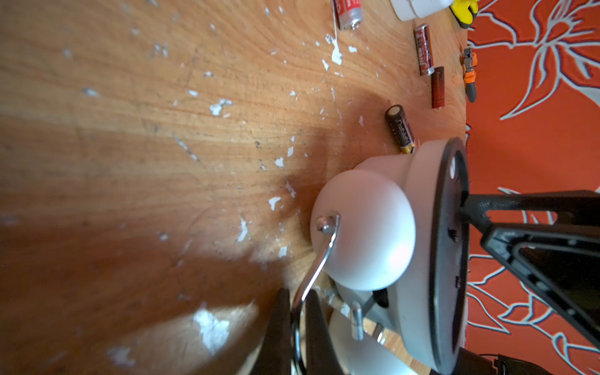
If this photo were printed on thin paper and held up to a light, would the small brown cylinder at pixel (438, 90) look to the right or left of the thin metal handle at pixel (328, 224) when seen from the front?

right

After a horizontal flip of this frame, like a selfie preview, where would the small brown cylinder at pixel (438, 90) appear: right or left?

left

